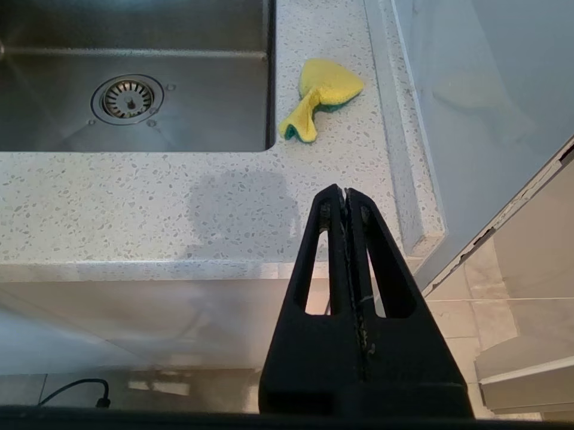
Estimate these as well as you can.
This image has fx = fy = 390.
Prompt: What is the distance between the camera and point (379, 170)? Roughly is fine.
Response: 0.33 m

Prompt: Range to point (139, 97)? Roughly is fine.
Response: 0.67 m

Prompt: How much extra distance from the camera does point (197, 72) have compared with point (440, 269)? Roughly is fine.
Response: 0.42 m

